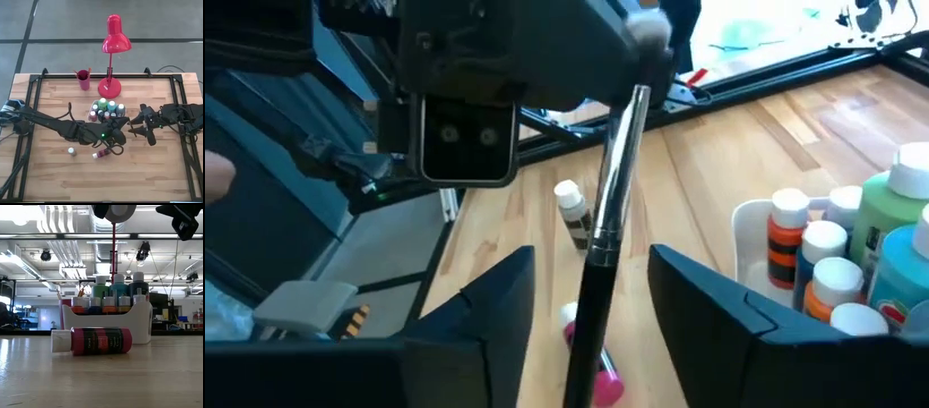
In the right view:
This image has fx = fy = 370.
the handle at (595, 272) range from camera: 85 mm
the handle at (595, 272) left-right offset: Left 3 mm
